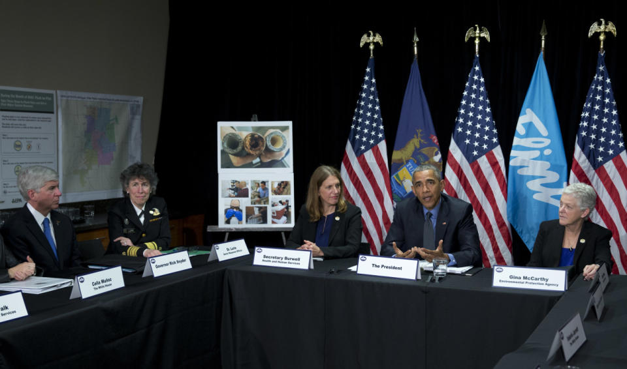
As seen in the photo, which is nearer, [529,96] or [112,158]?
[529,96]

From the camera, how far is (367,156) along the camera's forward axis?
529 centimetres

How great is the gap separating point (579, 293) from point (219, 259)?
6.03 ft

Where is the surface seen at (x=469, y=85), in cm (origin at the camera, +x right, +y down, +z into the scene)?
(134, -85, 499)

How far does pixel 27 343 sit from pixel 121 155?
4.07 meters

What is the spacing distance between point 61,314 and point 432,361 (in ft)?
5.16

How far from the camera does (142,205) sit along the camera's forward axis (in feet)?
12.5

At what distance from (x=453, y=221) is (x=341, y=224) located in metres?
0.70

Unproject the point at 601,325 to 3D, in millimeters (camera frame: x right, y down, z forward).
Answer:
(993, 487, 2010)

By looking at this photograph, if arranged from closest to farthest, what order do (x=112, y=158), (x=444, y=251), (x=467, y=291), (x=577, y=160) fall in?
1. (x=467, y=291)
2. (x=444, y=251)
3. (x=577, y=160)
4. (x=112, y=158)

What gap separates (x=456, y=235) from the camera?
11.2ft

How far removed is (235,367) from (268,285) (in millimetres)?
466

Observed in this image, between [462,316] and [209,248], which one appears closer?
[462,316]

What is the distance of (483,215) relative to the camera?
488 cm

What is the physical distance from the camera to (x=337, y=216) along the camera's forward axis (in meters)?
3.71

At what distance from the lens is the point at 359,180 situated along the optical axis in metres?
5.31

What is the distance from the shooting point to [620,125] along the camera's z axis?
4.54 m

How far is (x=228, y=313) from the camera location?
308cm

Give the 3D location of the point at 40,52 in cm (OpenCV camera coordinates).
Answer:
(-233, -113, 497)

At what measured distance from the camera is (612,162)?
4.48 metres

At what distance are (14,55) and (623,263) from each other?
5.05 m

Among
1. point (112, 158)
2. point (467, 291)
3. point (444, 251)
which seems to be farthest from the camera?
point (112, 158)
